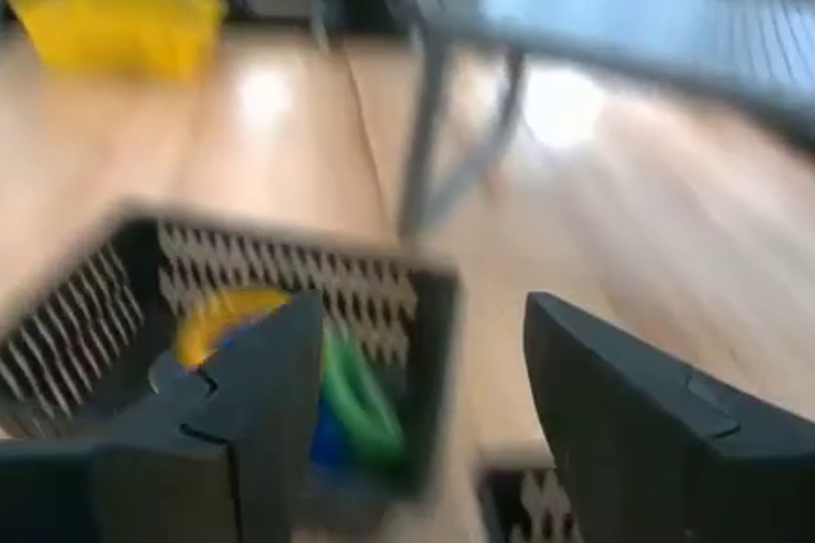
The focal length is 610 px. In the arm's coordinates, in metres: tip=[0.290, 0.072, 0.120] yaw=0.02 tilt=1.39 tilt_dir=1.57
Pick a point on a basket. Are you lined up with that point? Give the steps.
Basket: at (56, 381)
Spot straight below the gripper: below the picture
Offset right in the picture ~ -0.123 m
Offset up in the picture ~ 0.077 m
Picture right, in the arm's axes = (cos(yaw), sin(yaw)) = (cos(0.02), sin(0.02)) = (1.000, 0.020)
Picture up, in the arm's axes = (-sin(yaw), cos(yaw)) = (-0.020, 1.000)
Move = offset right * picture right + offset up * picture up = -0.123 * (1.000, 0.020) + 0.077 * (-0.020, 1.000) = (-0.125, 0.075) m
Goal = tip + move = (0.290, 0.072) + (-0.125, 0.075) = (0.165, 0.147) m
Distance to move = sqrt((-0.125)**2 + 0.075**2) = 0.146 m
Lined up (within 0.02 m)? 0.146 >= 0.02, so no
